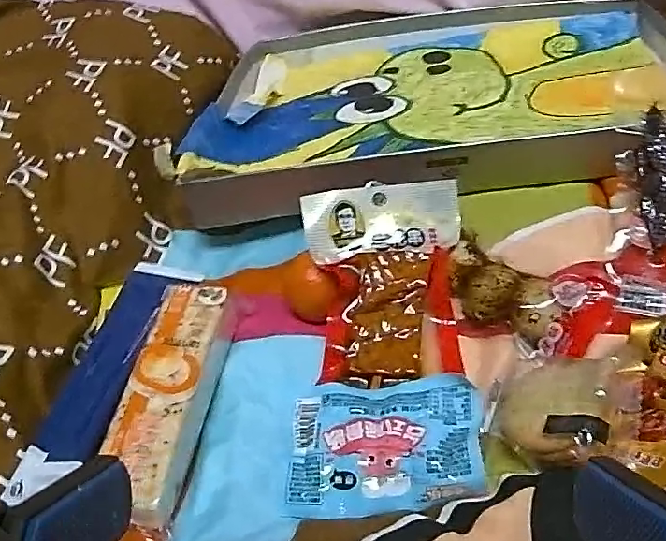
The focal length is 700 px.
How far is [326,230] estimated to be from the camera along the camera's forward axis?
13.70 inches

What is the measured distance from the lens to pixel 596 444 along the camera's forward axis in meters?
0.258

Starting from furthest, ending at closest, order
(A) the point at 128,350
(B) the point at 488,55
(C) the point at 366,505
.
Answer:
1. (B) the point at 488,55
2. (A) the point at 128,350
3. (C) the point at 366,505

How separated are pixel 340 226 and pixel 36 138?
244 mm

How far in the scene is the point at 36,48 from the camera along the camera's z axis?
1.653ft

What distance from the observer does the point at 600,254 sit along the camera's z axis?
34.7 centimetres

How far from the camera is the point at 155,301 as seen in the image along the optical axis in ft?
1.231

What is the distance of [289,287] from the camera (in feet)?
1.161

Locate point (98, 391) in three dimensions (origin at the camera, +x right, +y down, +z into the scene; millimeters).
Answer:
(-117, 60, 329)

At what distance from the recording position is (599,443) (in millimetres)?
258

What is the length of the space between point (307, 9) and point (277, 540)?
0.468 m

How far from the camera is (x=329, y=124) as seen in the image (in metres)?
0.511

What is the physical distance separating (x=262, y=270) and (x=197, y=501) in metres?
0.163

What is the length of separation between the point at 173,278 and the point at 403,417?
0.539 feet

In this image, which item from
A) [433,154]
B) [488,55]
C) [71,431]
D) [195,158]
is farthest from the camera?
[488,55]

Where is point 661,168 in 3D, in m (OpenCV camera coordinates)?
(0.171, -0.054, 0.331)

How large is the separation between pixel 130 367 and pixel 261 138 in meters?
0.234

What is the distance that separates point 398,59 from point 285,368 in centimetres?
33.7

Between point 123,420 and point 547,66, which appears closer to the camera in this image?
point 123,420

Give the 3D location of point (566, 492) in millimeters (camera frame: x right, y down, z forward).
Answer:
(91, 86, 251)

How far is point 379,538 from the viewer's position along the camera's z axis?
0.243m

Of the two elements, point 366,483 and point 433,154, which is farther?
point 433,154
